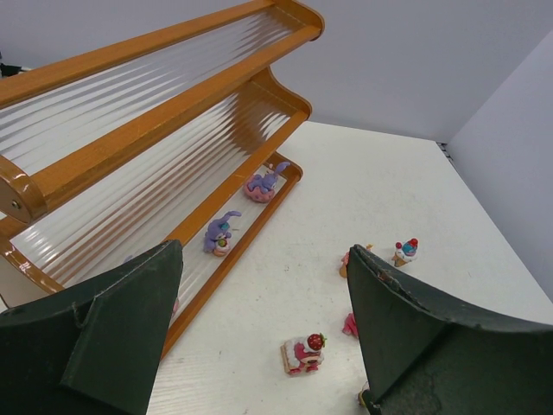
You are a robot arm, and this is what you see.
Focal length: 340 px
1. Relative to my fingertips, how far to the side is the pink-frosted toy located at <302, 352>? Answer in a sentence.
Laterally, the pink-frosted toy located at <302, 352> lies away from the gripper tips by 4.1 cm to the right.
2. Still short of the pink-frosted toy located at <302, 352> after the jaws advance 12 cm straight ahead? (Y/N)
N
